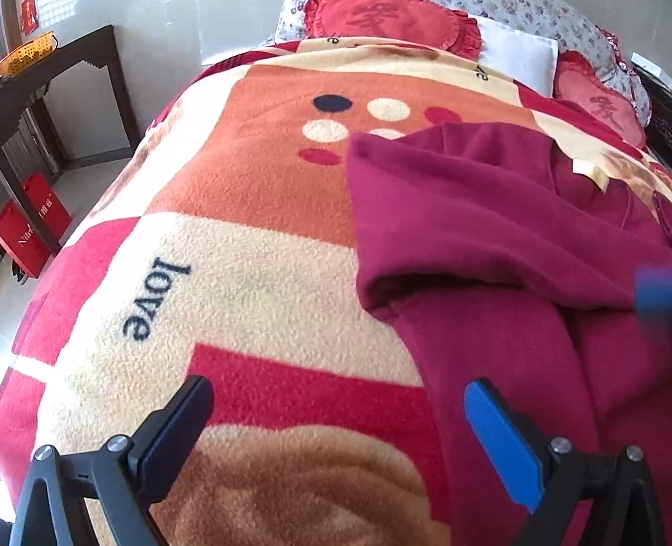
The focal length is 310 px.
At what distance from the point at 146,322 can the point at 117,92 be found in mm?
1686

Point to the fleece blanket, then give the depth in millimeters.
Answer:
(230, 258), 171 millimeters

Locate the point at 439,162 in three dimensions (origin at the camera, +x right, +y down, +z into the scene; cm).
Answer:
(7.2, -7.8, 19.6)

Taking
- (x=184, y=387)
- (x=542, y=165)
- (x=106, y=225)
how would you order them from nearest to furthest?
(x=184, y=387), (x=106, y=225), (x=542, y=165)

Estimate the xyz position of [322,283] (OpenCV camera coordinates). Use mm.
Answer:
(-8, 6, 171)

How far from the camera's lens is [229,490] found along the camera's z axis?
102mm

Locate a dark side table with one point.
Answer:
(41, 79)

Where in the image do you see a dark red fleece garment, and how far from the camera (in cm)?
(490, 248), 14.2 cm

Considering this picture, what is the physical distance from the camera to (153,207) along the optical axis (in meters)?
0.19

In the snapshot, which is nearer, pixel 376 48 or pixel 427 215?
pixel 427 215

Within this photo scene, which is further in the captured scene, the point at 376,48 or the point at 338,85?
the point at 376,48

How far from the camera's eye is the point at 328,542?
9.4 centimetres

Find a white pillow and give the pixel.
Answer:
[515, 54]

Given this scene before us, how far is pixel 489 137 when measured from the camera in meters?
0.23

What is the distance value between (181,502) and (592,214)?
36.0 cm

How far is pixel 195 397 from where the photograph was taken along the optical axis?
9.2cm

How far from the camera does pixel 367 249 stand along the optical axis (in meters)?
0.16

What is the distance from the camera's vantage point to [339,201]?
20.5 cm

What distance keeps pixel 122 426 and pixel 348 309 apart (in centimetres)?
13.4

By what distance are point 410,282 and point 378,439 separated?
79 mm

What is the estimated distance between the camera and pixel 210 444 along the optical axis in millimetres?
112
